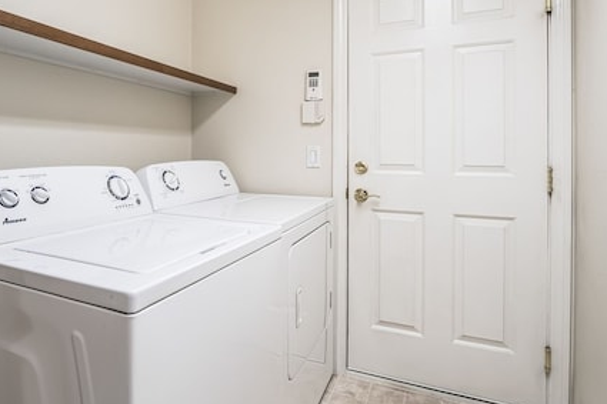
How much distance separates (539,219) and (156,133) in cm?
186

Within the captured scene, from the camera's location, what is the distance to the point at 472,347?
6.82 feet

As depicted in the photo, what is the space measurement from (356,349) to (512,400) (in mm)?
685

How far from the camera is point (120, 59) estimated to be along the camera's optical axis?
1.39 m

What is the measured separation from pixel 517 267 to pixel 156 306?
1.74 m

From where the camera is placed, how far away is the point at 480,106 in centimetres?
195

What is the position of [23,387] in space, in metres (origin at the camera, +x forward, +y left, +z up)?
(0.81, 0.59, -0.39)

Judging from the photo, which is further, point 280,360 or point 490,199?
point 490,199

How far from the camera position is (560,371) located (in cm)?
197

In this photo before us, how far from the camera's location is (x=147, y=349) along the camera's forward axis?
735 millimetres

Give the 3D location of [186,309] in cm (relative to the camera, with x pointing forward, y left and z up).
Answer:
(84, 25, -22)

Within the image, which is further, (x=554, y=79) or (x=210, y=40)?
(x=210, y=40)

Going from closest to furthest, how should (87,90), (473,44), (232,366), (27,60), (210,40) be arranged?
(232,366) → (27,60) → (87,90) → (473,44) → (210,40)

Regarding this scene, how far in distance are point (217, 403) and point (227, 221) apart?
1.83ft

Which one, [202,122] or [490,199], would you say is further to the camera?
[202,122]

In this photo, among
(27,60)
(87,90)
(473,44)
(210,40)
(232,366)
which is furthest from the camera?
(210,40)

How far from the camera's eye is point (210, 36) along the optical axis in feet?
7.57

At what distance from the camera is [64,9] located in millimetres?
1433

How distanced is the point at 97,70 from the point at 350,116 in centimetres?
125

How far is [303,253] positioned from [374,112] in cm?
88

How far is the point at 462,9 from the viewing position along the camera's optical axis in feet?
6.33

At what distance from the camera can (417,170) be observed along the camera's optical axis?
81.2 inches

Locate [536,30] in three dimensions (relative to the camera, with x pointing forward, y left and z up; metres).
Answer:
(1.86, -0.99, 0.75)
